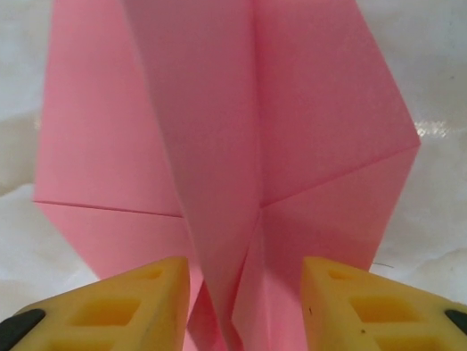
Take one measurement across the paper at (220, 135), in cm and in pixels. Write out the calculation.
Physical span ≈ 12.2 cm
Opposite edges: (41, 133), (416, 138)
Span in the image = √((416 − 41)² + (138 − 133)²) = 375 px
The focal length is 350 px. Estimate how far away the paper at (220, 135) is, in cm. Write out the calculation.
Depth = focal length × physical span / span in the image = 350 × 12.2 / 375 = 11.4 cm
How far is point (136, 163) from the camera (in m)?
0.116
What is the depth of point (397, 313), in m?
0.069
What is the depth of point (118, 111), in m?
0.114
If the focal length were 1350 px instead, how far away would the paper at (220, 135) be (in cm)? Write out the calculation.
Depth = focal length × physical span / span in the image = 1350 × 12.2 / 375 = 43.9 cm
